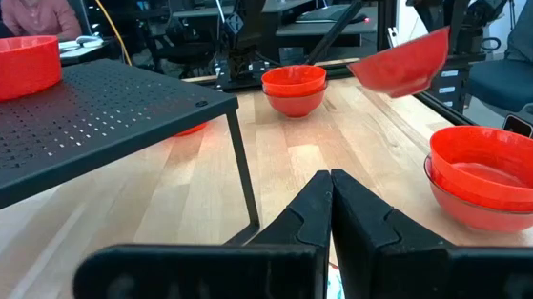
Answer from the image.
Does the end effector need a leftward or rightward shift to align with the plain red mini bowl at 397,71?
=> Right.
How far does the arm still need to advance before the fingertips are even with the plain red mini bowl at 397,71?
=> Approx. 0.246 m.
